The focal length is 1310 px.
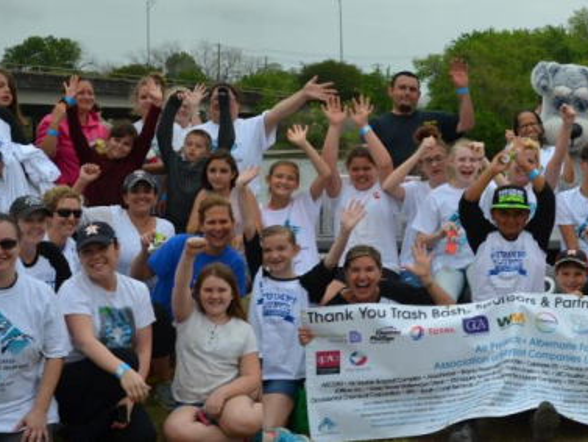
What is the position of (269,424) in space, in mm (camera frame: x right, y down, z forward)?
(-147, 1207, 7832)

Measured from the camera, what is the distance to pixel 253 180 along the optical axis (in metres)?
10.1

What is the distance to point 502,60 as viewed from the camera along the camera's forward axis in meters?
72.5

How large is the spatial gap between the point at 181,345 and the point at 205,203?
109 cm

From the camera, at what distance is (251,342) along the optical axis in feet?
25.6

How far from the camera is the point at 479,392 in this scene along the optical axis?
7991 mm

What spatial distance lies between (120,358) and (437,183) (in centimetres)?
314

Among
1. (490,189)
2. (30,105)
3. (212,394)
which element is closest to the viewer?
(212,394)

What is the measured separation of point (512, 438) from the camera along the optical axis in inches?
315

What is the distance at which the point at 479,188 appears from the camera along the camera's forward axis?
8874 millimetres

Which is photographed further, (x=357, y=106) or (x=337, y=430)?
(x=357, y=106)

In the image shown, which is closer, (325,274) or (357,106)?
(325,274)

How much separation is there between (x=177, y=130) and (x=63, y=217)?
96.3 inches

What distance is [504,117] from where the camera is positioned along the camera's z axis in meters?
64.6

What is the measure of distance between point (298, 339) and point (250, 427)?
75 cm

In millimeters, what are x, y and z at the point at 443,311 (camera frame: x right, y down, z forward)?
(927, 561, 8070)

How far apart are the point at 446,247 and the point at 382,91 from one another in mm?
58750

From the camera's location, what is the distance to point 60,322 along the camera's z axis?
7.53 m

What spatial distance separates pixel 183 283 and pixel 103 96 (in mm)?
41677

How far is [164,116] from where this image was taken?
1039 centimetres

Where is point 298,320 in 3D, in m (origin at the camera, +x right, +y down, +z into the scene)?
(0.03, 0.61, 8.08)

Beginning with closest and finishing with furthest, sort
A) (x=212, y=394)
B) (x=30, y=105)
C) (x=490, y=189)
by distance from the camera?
(x=212, y=394) → (x=490, y=189) → (x=30, y=105)

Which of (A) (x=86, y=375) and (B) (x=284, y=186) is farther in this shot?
(B) (x=284, y=186)
